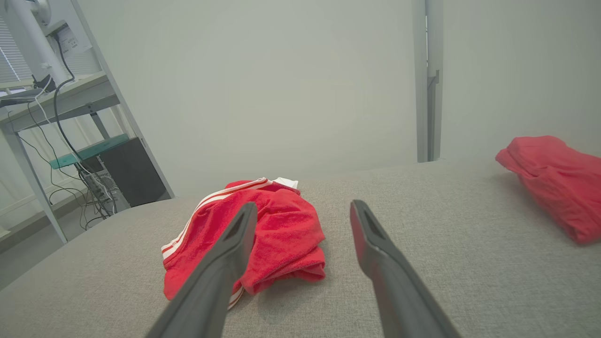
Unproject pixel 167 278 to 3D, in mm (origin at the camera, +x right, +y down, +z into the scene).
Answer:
(-145, 98, 250)

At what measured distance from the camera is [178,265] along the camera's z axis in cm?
25.9

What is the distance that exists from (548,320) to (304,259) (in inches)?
7.51

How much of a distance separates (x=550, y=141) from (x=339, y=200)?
28.4 centimetres

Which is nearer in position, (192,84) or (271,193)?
(271,193)

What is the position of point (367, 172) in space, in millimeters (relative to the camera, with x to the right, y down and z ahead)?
(134, -32, 471)

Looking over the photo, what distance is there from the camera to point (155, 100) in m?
0.78

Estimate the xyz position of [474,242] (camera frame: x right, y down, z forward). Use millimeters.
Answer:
(180, 56, 238)

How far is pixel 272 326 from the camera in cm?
21.3

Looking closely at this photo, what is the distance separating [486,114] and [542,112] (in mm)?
140

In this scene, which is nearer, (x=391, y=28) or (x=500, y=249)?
(x=500, y=249)

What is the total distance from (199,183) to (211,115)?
287mm

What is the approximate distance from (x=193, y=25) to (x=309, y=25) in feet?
1.10

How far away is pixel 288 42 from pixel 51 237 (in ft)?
7.14

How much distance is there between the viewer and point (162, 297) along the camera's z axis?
0.899 feet

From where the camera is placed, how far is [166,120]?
0.81m

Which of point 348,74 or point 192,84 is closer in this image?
point 348,74

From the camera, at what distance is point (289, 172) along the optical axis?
821mm

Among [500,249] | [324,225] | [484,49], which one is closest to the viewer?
[500,249]

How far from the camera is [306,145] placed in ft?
2.51

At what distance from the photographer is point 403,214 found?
0.994 feet

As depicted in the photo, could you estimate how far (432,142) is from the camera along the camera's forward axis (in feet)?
2.27

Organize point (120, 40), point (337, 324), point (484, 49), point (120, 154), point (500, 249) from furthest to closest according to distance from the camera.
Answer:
point (120, 154) > point (120, 40) > point (484, 49) > point (500, 249) > point (337, 324)
